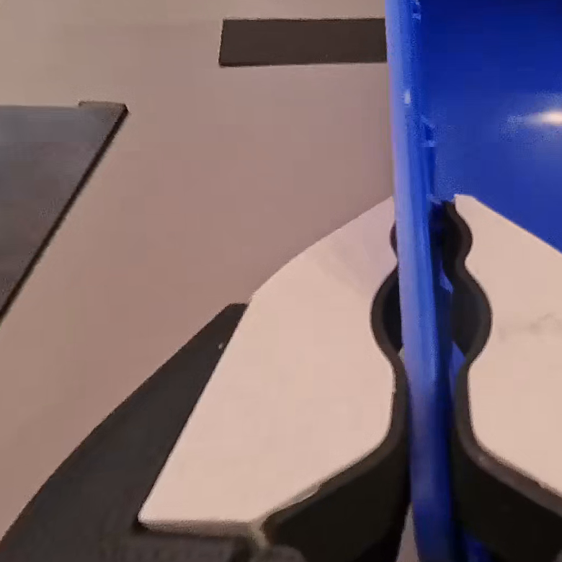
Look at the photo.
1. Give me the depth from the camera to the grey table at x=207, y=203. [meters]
~0.279 meters
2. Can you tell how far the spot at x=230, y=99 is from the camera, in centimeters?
~32.1 centimeters
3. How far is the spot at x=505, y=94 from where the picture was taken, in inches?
~9.2 inches
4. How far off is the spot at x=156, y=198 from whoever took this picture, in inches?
~11.2 inches
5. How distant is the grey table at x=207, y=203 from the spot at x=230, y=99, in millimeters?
~75 millimeters
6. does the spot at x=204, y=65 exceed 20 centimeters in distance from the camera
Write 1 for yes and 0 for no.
1
